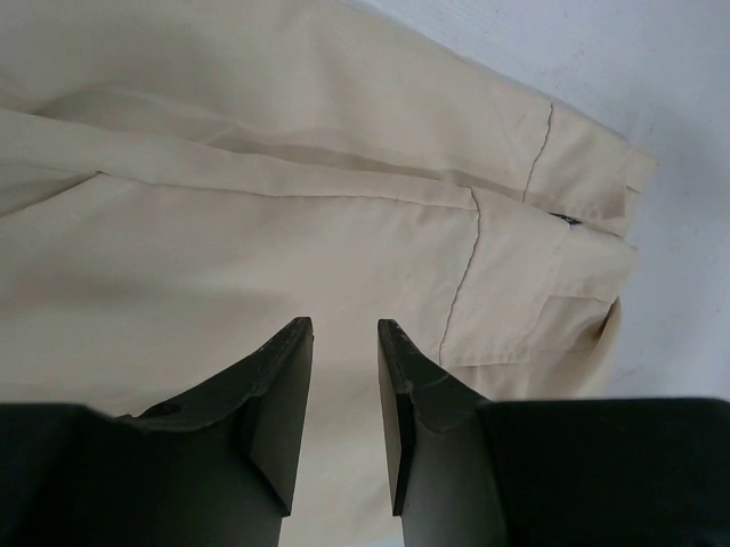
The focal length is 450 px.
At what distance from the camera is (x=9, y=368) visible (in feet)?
0.538

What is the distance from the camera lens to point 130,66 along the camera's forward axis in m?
0.172

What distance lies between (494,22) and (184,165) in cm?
18.6

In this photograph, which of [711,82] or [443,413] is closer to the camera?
[443,413]

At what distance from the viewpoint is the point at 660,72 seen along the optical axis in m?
0.320

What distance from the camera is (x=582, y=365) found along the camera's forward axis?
0.339m

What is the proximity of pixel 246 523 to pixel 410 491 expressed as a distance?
0.095ft

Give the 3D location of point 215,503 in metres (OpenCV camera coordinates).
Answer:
(-0.021, 0.031, 0.061)

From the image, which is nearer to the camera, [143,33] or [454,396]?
[454,396]

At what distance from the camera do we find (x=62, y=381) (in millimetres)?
173

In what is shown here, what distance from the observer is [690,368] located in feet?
1.563

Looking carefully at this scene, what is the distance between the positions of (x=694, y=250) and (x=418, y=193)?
33.3cm

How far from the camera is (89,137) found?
0.160 m

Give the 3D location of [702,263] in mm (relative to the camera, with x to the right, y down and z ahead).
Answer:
(321, -15, 424)

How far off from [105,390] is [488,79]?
24.7 centimetres

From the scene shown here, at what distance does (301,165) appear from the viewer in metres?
0.200
